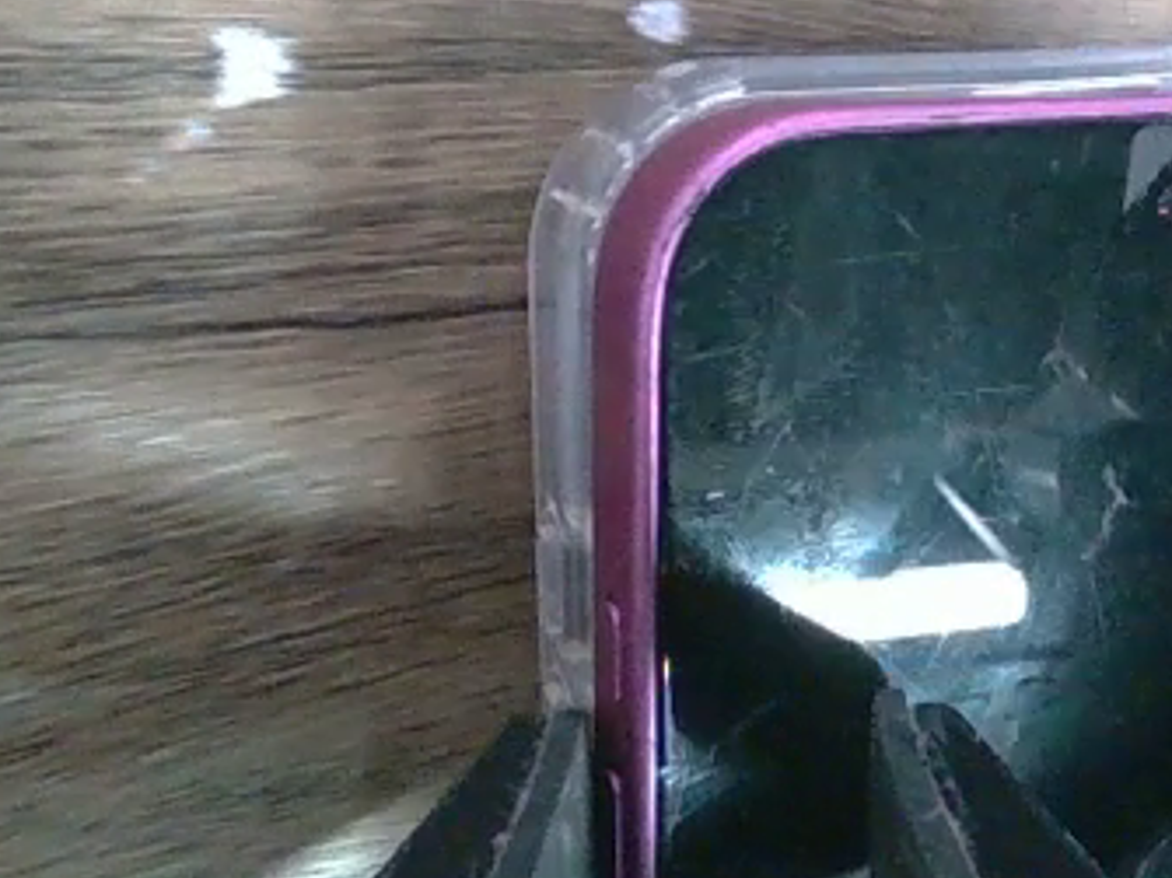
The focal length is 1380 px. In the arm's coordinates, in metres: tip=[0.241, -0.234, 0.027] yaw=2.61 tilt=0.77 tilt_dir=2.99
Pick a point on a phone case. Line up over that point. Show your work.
Phone case: pixel (627, 183)
Going straight down, the gripper lands at: (710, 778)
Offset right in the image ≈ -0.002 m
Offset up in the image ≈ 0.042 m
Image right, in the arm's axes = (cos(yaw), sin(yaw)) = (cos(2.61), sin(2.61)) = (-0.862, 0.507)
Image up, in the arm's axes = (-sin(yaw), cos(yaw)) = (-0.507, -0.862)
Move = offset right × image right + offset up × image up = -0.002 × (-0.862, 0.507) + 0.042 × (-0.507, -0.862) = (-0.020, -0.037) m
New position = tip + move = (0.241, -0.234) + (-0.020, -0.037) = (0.221, -0.271) m
Distance to move = √((-0.020)² + (-0.037)²) = 0.042 m
Lined up to begin with (within 0.02 m)? 0.042 ≥ 0.02, so no
